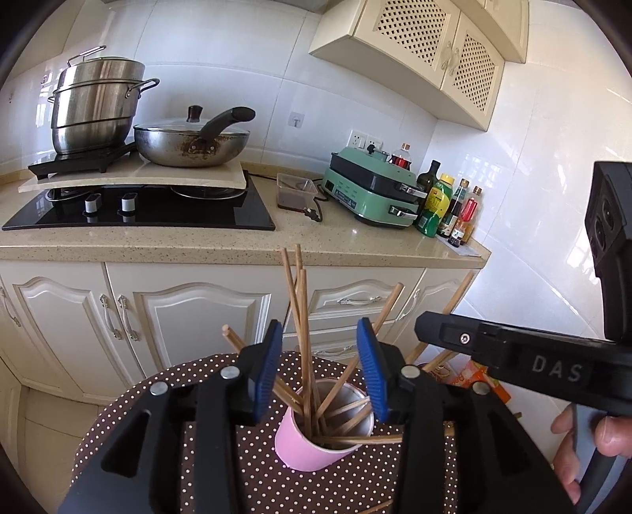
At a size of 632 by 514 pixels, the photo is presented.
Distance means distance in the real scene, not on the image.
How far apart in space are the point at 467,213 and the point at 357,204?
1.623 feet

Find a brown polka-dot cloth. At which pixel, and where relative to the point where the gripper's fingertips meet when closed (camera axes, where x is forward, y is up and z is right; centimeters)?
(253, 466), offset (6.8, -19.6, -7.4)

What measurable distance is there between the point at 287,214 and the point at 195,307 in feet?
1.032

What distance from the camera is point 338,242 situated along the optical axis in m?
0.546

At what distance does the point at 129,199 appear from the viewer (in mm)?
371

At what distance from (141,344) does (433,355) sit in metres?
1.193

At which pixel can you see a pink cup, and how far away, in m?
(312, 447), 0.159 m

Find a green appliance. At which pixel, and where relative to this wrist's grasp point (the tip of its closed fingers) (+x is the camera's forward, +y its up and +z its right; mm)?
[371, 189], offset (523, 245, 152)

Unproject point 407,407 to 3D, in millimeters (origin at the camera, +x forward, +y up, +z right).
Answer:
(63, -44, 28)

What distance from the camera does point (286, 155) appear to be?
35.09 inches

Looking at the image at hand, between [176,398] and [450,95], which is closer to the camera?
[176,398]

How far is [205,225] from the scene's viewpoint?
438 millimetres

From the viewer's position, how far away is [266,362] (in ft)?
0.279

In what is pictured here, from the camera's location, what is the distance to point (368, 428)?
0.186 meters

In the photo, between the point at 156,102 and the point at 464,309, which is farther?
the point at 464,309

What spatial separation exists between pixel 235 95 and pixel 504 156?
3.553ft

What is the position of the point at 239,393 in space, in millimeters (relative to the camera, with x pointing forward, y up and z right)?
(69, -42, -26)

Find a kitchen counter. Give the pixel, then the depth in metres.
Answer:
(197,241), 0.391 metres

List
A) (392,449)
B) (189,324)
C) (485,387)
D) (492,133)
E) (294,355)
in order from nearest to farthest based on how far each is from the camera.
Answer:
(485,387) < (392,449) < (294,355) < (189,324) < (492,133)

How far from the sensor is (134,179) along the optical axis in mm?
370

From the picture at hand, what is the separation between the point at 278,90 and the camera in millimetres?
722
